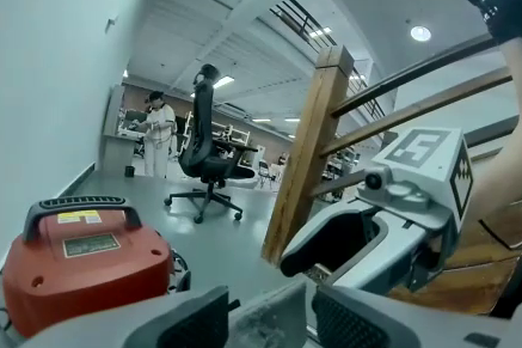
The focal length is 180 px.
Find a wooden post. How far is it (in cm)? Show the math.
Position in the image: (315, 130)
Edge pixels: (291, 151), (326, 161)
Apparent size = √((326 − 291)² + (161 − 151)²) = 36 px
True size ≈ 18.8 cm
Depth = focal length × true size ÷ apparent size = 180 × 18.8 ÷ 36 = 94.0 cm
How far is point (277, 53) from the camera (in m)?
2.497
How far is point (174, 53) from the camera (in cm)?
312.9
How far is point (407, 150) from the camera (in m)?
0.149
